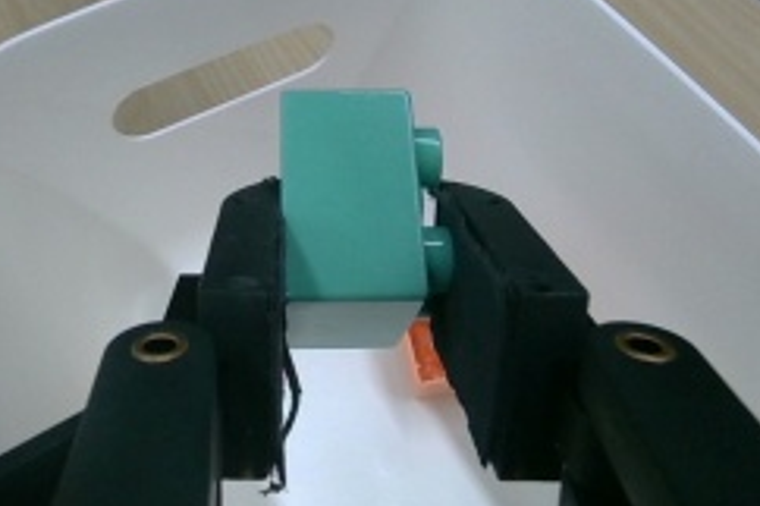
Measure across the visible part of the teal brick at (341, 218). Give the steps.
Real size ~ 2.0 cm
Endpoints: (284, 218), (425, 218)
Size in the image = 425 - 284 = 141 px
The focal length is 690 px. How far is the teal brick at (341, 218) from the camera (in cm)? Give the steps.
Depth = focal length * real size / size in the image = 690 * 2.0 / 141 = 9.8 cm
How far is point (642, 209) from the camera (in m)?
0.205
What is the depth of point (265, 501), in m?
0.257
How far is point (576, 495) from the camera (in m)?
0.073
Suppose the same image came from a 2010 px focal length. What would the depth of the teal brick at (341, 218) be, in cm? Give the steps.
Depth = focal length * real size / size in the image = 2010 * 2.0 / 141 = 28.5 cm
